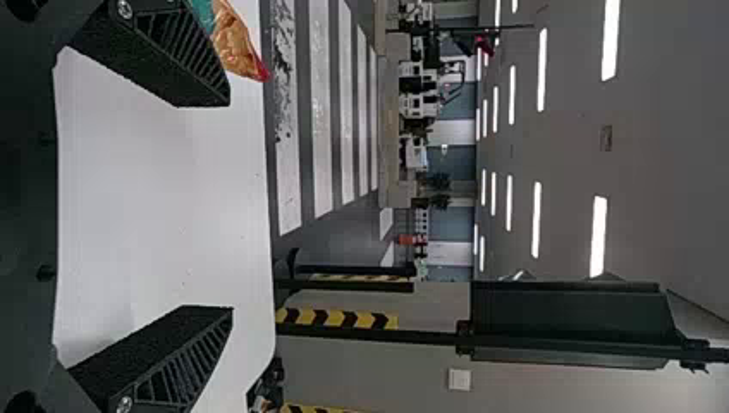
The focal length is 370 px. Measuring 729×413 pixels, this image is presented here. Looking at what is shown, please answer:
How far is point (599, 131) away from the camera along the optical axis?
12.632 feet

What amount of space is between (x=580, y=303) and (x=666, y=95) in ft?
7.38

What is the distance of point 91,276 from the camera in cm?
30.4

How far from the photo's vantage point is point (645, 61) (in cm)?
300.7

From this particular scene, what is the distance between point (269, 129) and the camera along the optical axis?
90.34 inches

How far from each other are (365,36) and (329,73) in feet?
6.75

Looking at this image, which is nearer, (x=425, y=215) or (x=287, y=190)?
(x=287, y=190)

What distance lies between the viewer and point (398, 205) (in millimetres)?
6664

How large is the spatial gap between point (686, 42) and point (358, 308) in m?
2.85

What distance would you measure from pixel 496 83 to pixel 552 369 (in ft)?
30.50

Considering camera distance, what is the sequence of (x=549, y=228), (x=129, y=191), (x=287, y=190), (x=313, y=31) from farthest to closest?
(x=549, y=228)
(x=313, y=31)
(x=287, y=190)
(x=129, y=191)

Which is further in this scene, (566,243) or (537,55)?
(537,55)

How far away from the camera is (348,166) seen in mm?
4325

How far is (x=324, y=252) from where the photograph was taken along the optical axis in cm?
346.5

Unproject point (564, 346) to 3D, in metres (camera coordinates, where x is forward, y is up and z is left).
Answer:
(1.342, -0.513, -0.703)

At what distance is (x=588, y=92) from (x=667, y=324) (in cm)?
351.7

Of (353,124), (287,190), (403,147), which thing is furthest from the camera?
(403,147)

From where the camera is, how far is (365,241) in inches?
213.55

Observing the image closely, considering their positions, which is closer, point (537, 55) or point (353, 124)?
point (353, 124)

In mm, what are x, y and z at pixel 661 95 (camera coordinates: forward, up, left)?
(2808, 831, -2206)

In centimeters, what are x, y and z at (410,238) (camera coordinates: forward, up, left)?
(993.9, -88.6, -105.2)

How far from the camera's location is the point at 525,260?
22.301 feet

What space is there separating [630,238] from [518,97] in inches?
200.73
